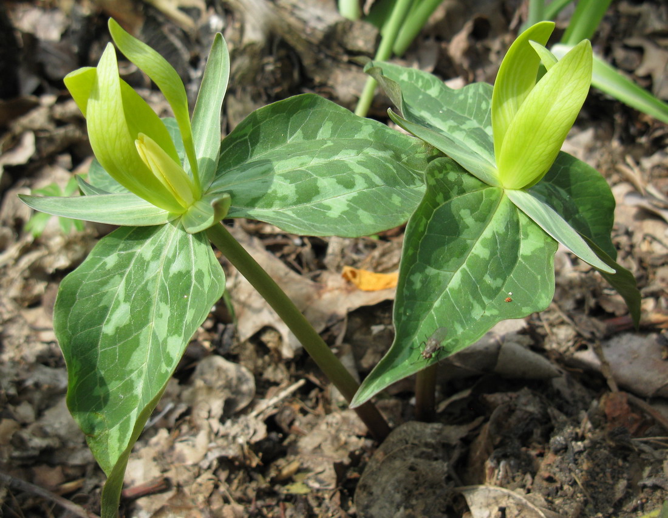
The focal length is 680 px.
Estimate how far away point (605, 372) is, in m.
0.275
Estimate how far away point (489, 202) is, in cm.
20.0
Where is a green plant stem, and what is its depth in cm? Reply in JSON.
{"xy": [296, 326], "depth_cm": 21.4}
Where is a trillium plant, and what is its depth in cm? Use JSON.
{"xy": [494, 203], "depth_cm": 20.1}
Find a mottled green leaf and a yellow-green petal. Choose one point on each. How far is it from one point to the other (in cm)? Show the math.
Mottled green leaf: at (129, 331), depth ≈ 18.8 cm
Yellow-green petal: at (162, 82), depth ≈ 18.7 cm
Offset in the image plane ≈ 7.0 cm
Depth offset = 18.8 − 18.7 = 0.1 cm
Straight-line distance = √(offset in the image plane² + depth offset²) = √(7.0² + 0.1²) = 7.0 cm
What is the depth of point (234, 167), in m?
0.209
